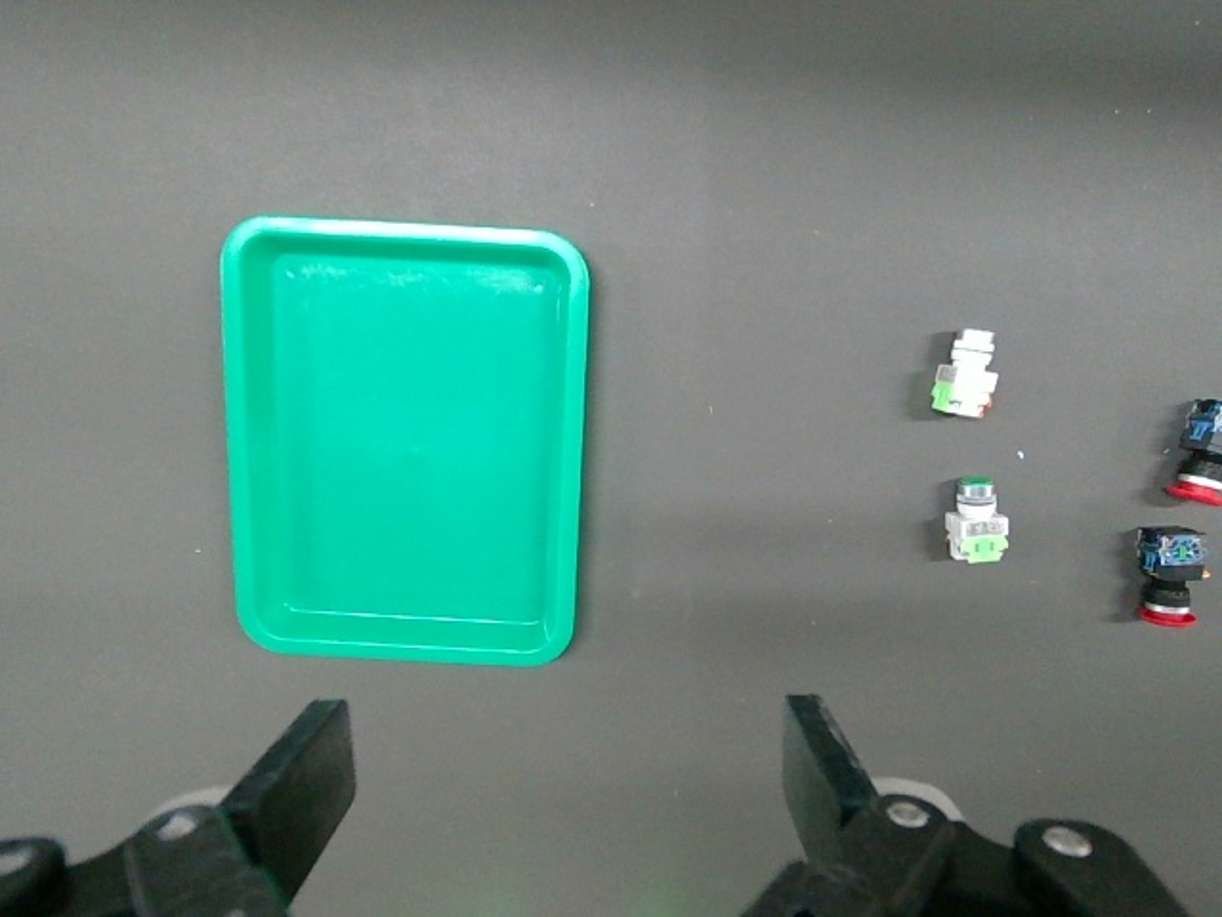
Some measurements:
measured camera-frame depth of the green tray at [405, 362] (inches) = 22.3
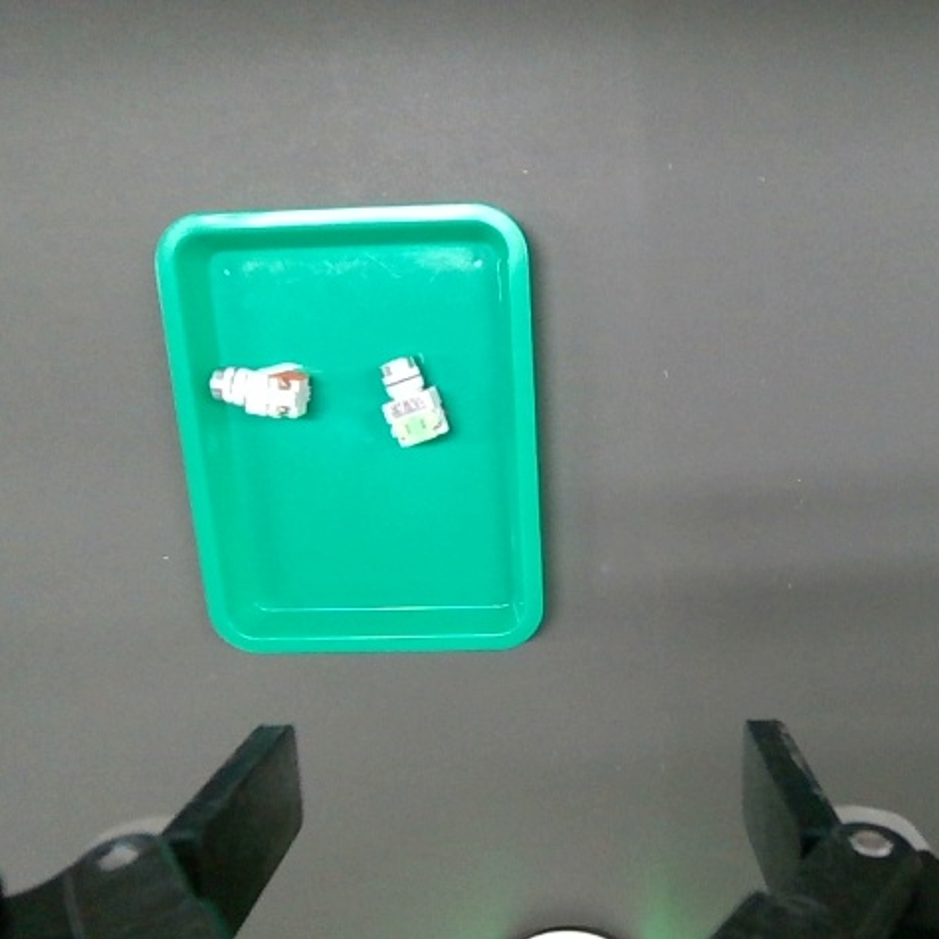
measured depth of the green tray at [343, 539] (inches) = 24.2
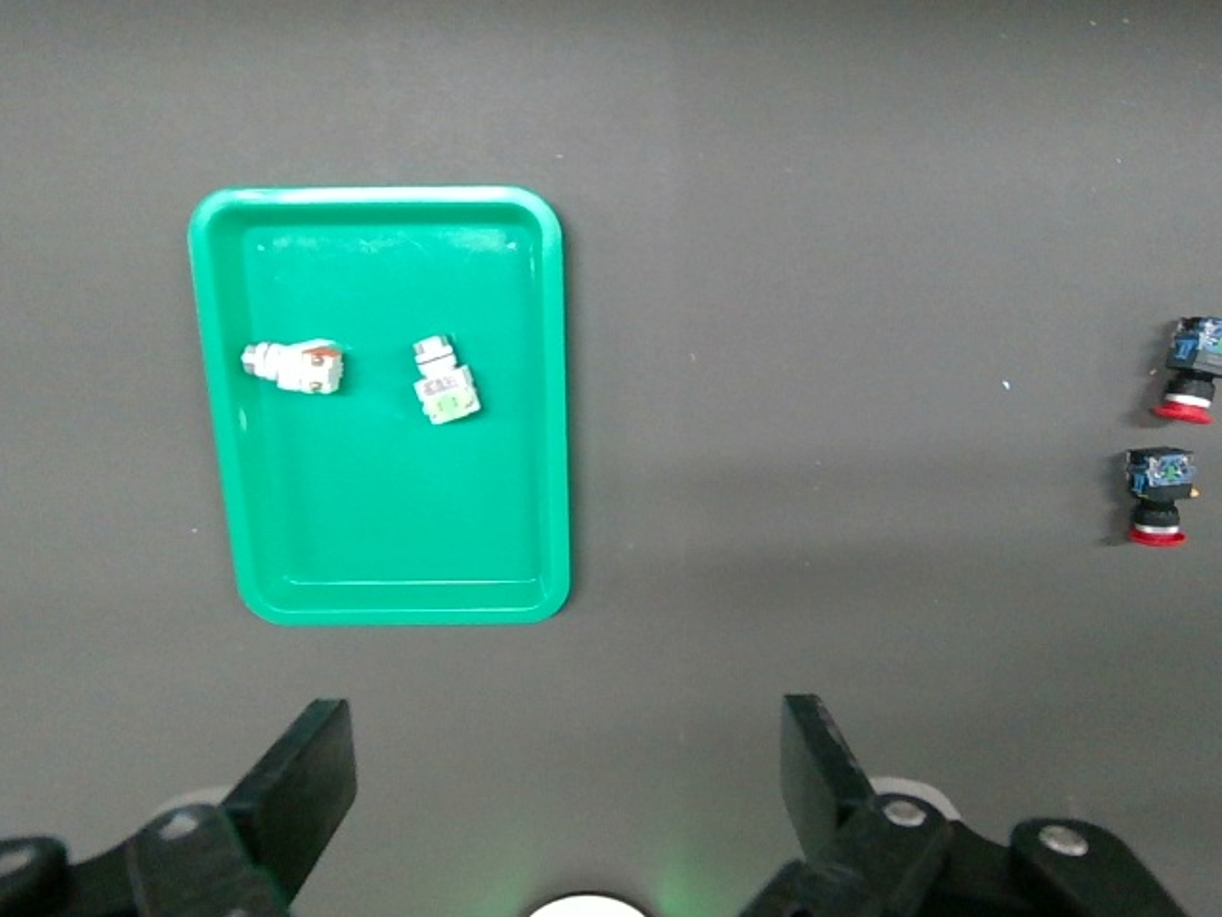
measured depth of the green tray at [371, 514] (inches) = 23.7
